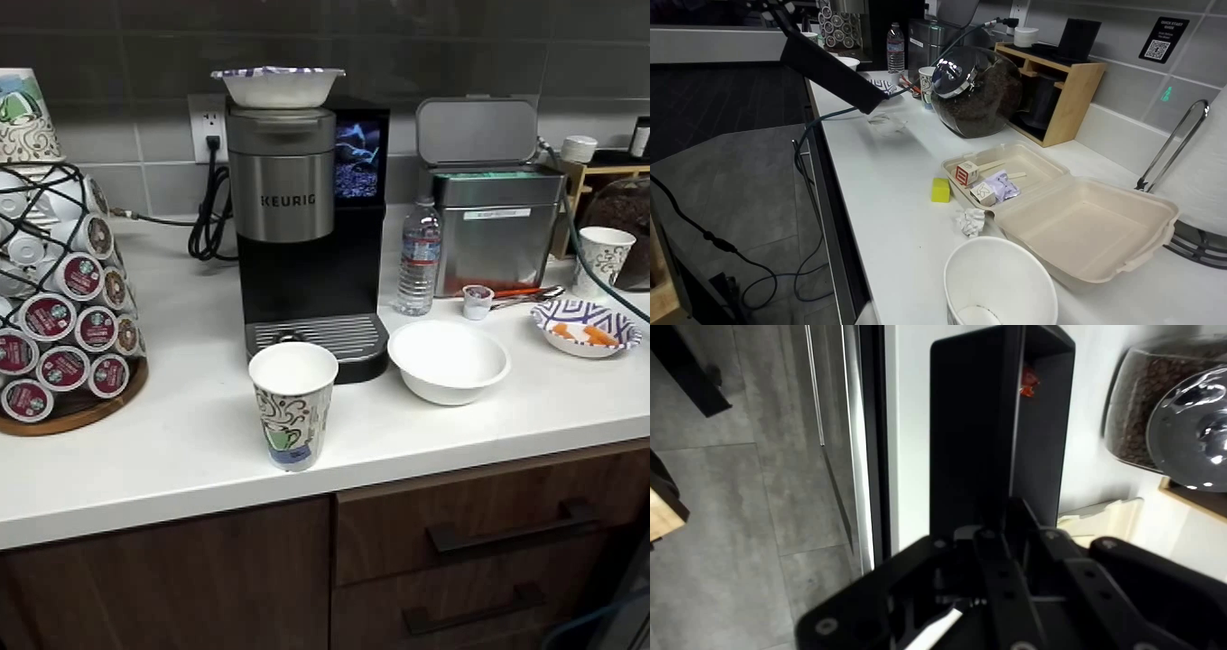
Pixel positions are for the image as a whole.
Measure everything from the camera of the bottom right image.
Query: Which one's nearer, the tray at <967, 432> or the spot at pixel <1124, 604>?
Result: The spot at pixel <1124, 604>
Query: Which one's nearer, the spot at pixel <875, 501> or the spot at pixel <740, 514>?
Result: The spot at pixel <875, 501>
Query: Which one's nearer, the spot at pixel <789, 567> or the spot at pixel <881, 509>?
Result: The spot at pixel <881, 509>
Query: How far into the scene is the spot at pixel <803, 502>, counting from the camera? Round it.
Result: 1.29 m
